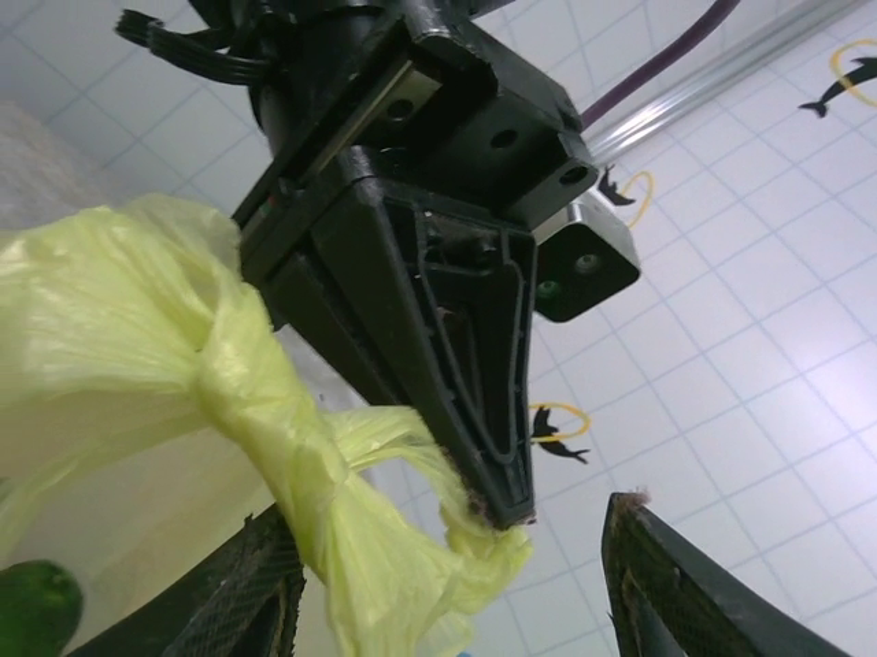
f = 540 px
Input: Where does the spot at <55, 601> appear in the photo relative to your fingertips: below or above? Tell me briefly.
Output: The spot at <55, 601> appears below the fingertips in the photo.
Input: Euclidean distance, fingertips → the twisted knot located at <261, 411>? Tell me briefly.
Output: Around 1.5 inches, I'd say.
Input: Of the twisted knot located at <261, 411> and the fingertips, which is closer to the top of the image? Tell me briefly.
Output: The twisted knot located at <261, 411> is closer to the top edge than the fingertips.
